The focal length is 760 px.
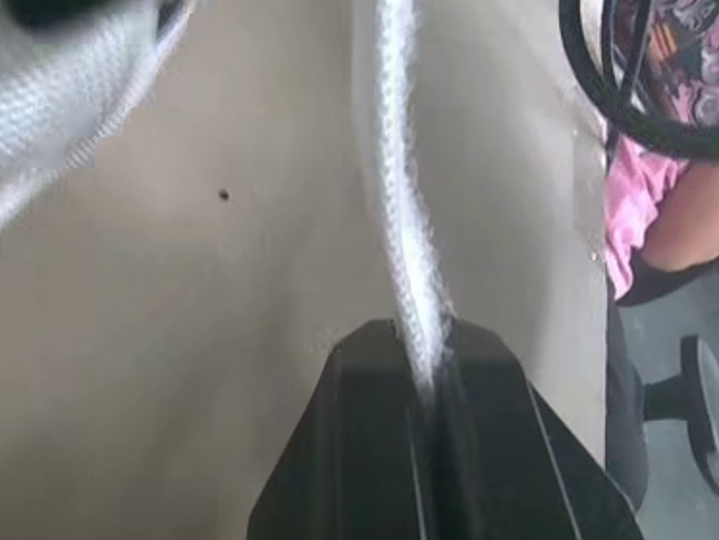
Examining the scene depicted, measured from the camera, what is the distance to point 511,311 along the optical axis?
20.8 centimetres

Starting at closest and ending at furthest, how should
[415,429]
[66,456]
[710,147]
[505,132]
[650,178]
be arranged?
[415,429] < [66,456] < [710,147] < [505,132] < [650,178]

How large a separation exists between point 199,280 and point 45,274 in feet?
0.089

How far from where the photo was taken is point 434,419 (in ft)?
0.243

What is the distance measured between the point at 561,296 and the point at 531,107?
83mm

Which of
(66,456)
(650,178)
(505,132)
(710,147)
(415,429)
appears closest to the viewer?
(415,429)

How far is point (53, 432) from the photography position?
92mm

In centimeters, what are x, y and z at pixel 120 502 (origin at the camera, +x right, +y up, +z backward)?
(-3.1, -3.0, -9.5)

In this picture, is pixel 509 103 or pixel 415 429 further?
pixel 509 103

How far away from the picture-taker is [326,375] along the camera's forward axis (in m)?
0.083

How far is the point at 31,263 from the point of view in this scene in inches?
3.90

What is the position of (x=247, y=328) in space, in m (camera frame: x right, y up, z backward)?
(-0.019, -0.010, -0.126)

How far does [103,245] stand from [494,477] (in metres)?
0.070

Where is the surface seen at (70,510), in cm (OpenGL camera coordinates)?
(-3.5, -2.9, -9.0)

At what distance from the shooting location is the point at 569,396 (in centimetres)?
21.7

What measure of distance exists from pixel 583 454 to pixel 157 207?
7.9 centimetres

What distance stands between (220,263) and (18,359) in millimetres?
42

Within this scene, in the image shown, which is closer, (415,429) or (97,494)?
(415,429)

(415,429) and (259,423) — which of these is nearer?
(415,429)

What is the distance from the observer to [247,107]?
0.152m

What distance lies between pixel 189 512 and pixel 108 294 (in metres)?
0.033

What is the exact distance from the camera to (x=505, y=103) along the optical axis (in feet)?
0.882

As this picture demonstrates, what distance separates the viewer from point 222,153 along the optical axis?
5.53 inches
